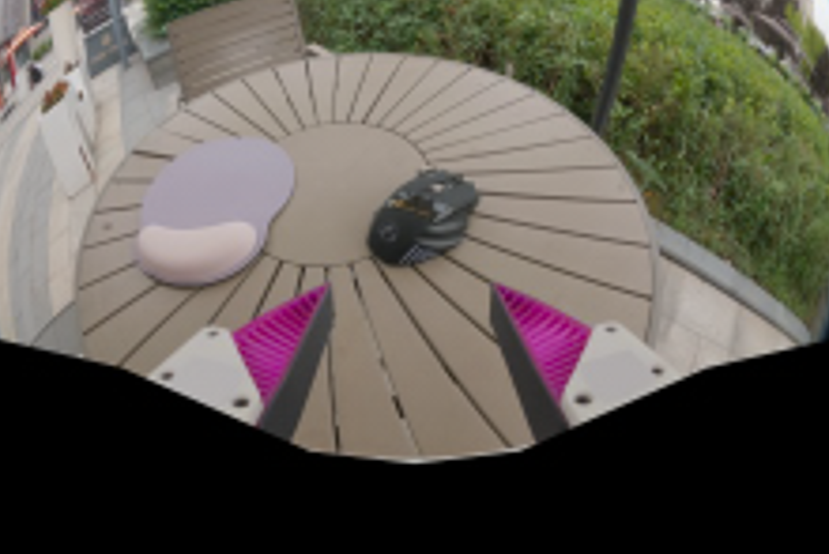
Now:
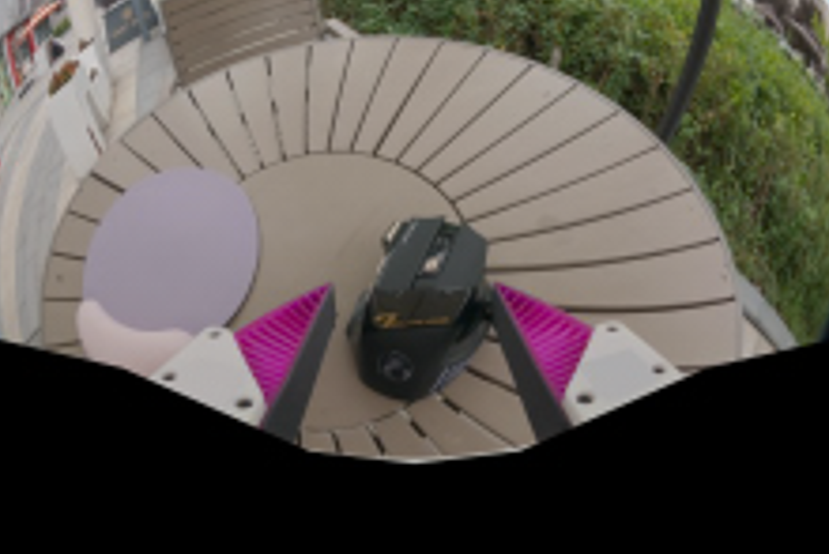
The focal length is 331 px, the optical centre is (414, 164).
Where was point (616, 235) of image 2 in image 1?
[525, 158]
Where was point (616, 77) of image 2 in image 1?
[563, 83]
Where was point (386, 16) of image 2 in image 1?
[355, 42]
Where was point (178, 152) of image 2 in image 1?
[217, 130]
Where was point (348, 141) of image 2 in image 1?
[346, 115]
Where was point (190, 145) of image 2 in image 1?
[226, 125]
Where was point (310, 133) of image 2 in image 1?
[318, 112]
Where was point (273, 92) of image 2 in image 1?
[285, 90]
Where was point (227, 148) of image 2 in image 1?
[258, 124]
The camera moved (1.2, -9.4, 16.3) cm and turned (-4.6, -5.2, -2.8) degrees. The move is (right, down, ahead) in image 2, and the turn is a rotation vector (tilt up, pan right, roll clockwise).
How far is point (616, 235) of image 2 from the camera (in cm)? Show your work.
In image 1: (525, 158)
Lens distortion: too large to triangulate
Depth by eye ≈ 24.1 cm
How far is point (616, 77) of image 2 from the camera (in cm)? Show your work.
In image 1: (563, 83)
Lens distortion: too large to triangulate
Depth by eye ≈ 121.6 cm
